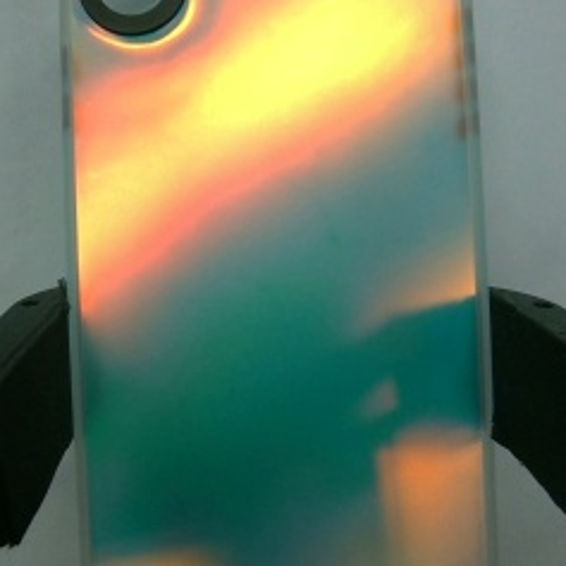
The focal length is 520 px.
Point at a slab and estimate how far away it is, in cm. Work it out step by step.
Position in the image: (273, 290)
Edge pixels: (77, 283), (480, 275)
Apparent size = sqrt((480 - 77)**2 + (283 - 275)**2) = 403 px
Actual size ~ 6.4 cm
Depth = focal length * actual size / apparent size = 520 * 6.4 / 403 = 8.3 cm
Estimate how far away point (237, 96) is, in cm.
8.1
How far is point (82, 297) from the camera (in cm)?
8.0
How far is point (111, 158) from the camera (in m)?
0.081
